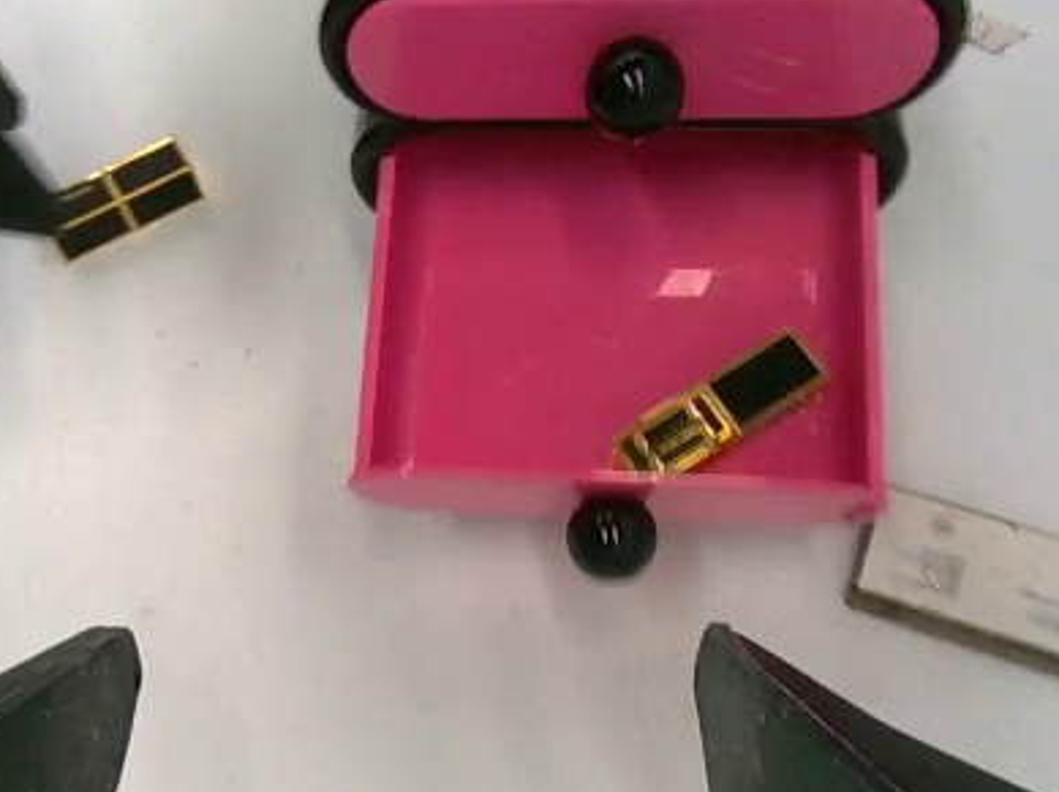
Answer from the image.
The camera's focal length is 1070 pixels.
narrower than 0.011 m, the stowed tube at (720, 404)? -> no
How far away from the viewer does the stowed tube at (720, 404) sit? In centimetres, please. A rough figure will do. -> around 36 cm
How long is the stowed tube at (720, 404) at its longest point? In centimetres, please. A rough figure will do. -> around 8 cm
